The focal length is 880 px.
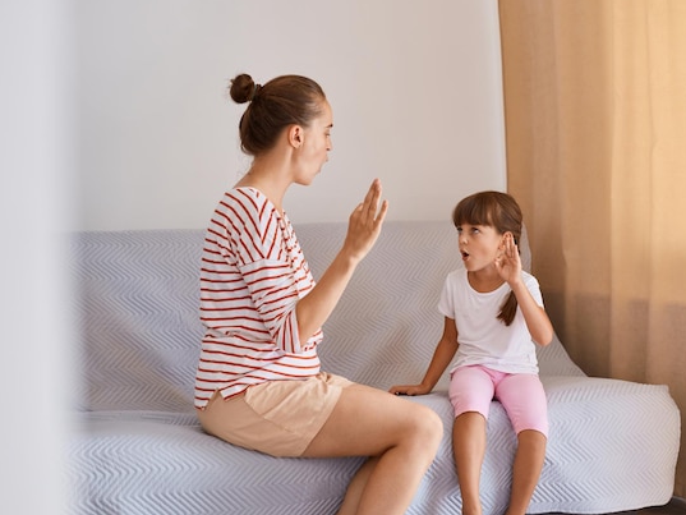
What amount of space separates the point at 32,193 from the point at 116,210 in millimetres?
2312

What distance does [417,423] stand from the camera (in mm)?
1671

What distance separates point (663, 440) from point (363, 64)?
1.53 meters

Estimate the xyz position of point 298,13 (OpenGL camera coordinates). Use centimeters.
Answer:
(-14, 78, -281)

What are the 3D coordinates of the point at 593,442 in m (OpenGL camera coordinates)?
(0.56, -0.42, -1.97)

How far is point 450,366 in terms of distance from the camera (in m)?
2.44

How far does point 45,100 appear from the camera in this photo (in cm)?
38

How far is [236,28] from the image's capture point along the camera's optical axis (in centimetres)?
274

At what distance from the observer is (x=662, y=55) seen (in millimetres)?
2228

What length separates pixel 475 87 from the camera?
3.05 metres

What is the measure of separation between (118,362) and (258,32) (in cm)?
118

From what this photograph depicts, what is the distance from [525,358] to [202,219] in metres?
1.13

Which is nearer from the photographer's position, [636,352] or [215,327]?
[215,327]

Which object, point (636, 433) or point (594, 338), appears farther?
point (594, 338)

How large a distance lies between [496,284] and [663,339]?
507 millimetres

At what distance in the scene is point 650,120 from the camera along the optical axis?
7.47ft

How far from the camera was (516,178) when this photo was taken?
2986mm

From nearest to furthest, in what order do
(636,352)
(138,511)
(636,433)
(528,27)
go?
(138,511), (636,433), (636,352), (528,27)

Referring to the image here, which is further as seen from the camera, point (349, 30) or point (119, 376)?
point (349, 30)

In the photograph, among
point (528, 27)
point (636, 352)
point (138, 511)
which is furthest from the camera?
point (528, 27)

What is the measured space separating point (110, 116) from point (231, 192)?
3.37 feet

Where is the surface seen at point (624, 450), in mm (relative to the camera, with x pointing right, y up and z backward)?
(640, -439, -1997)

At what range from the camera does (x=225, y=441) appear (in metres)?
1.72
